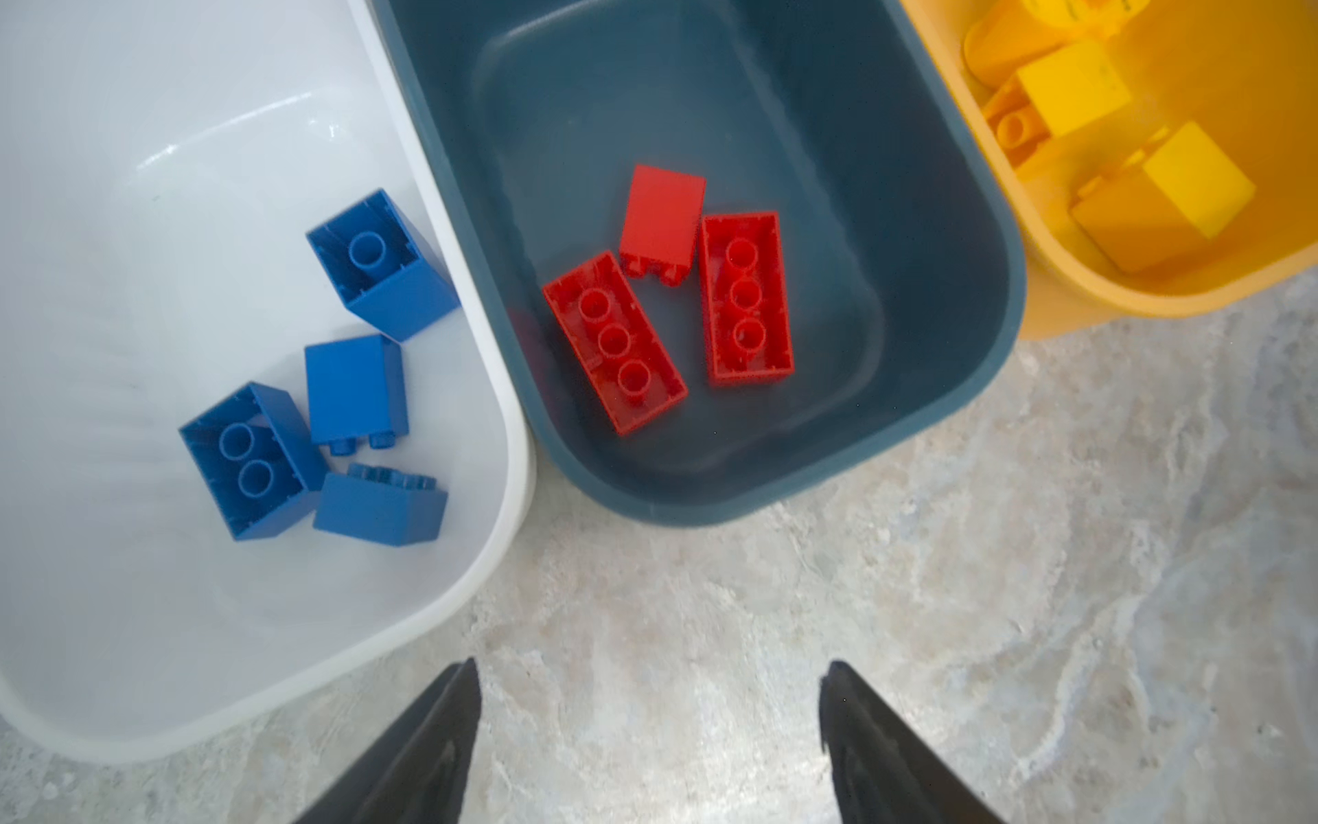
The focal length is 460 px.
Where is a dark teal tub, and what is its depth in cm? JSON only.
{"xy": [789, 98], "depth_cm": 21.4}
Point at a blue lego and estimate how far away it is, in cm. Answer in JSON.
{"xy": [386, 272], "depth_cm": 17.2}
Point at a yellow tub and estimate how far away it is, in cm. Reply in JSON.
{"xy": [1169, 49], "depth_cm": 21.4}
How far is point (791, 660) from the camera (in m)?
0.192
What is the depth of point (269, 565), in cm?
19.2
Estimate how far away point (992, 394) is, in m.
0.208
